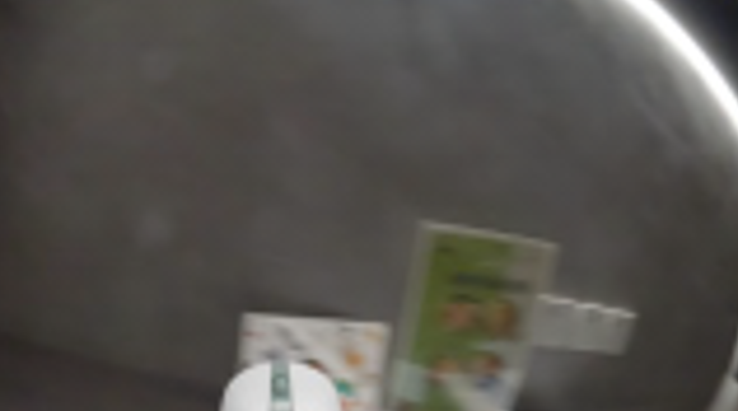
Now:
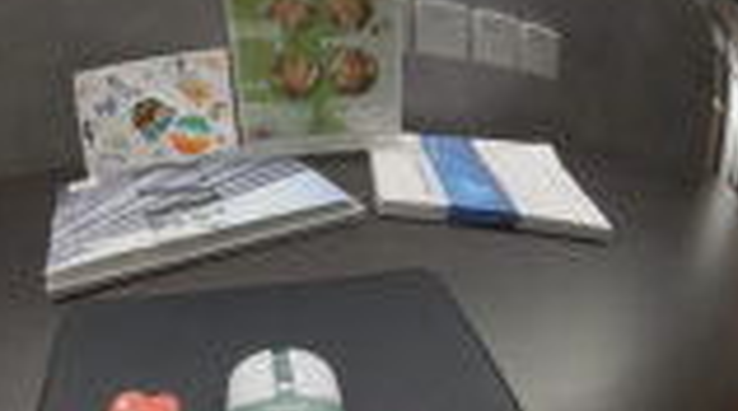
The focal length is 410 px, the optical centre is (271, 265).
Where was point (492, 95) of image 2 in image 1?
[573, 374]
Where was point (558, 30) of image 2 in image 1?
[637, 311]
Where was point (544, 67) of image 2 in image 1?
[618, 346]
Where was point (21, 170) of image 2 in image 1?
[154, 366]
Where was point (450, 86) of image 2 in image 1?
[545, 369]
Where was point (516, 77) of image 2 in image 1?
[594, 357]
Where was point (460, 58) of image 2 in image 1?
[560, 347]
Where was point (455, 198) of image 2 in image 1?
out of view
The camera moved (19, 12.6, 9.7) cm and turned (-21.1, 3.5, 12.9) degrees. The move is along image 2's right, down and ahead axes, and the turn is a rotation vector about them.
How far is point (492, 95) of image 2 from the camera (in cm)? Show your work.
Same point in image 1: (573, 374)
Lens distortion: too large to triangulate
Estimated depth ≈ 56.4 cm
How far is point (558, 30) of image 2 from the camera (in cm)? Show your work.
Same point in image 1: (637, 311)
Lens distortion: too large to triangulate
Estimated depth ≈ 48.7 cm
